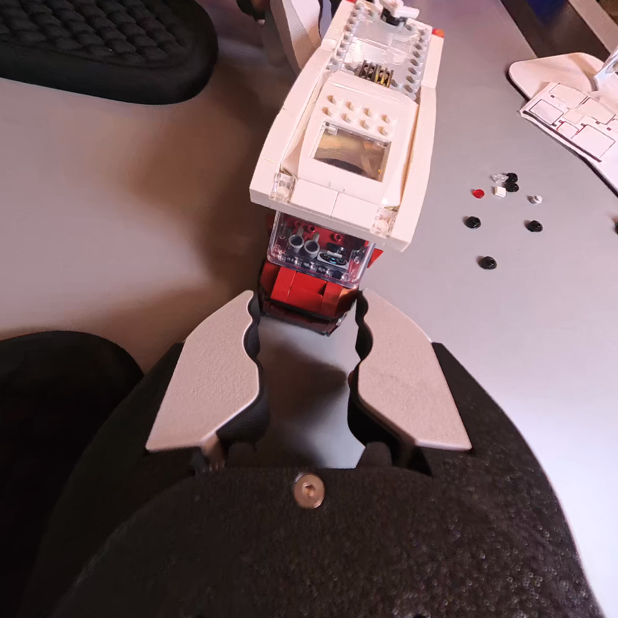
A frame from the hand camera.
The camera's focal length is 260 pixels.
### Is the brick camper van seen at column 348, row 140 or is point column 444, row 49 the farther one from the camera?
point column 444, row 49

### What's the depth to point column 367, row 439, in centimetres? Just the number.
7.3

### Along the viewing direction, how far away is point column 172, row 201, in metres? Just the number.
0.174

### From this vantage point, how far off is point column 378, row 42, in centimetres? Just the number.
13.7

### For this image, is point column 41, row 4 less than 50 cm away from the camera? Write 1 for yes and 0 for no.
1

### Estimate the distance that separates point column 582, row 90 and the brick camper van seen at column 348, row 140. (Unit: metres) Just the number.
0.398

